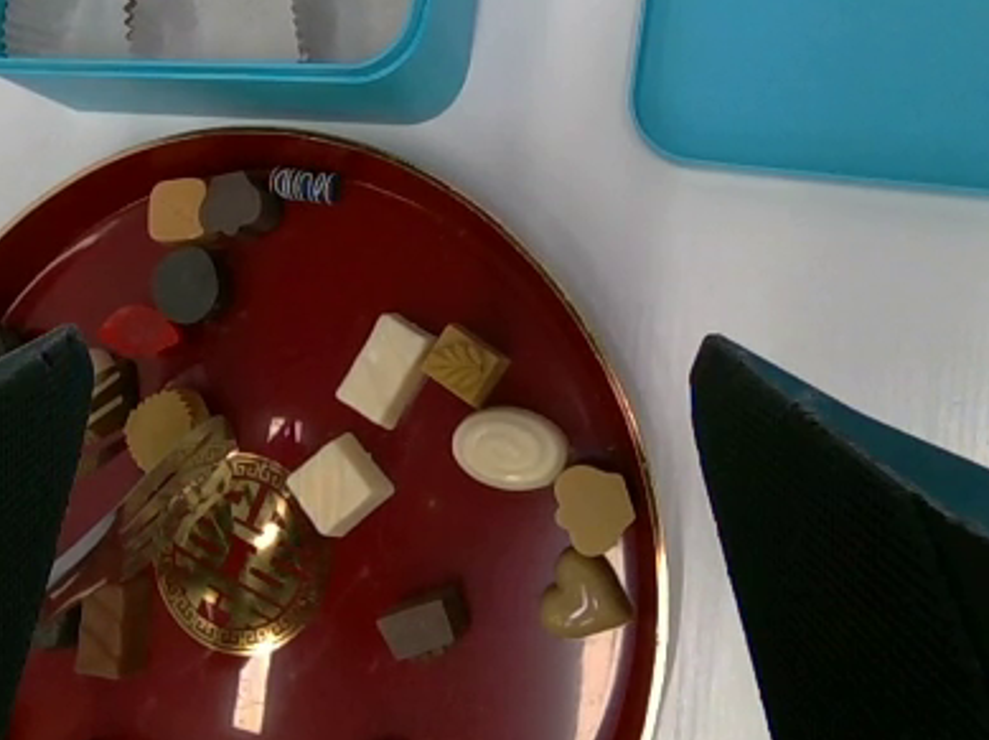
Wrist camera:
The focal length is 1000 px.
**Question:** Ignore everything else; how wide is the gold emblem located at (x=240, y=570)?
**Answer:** Approx. 2.3 inches.

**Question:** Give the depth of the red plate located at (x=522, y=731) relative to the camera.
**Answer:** Approx. 12.4 inches.

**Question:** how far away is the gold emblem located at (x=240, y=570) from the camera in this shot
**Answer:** Approx. 13.9 inches.

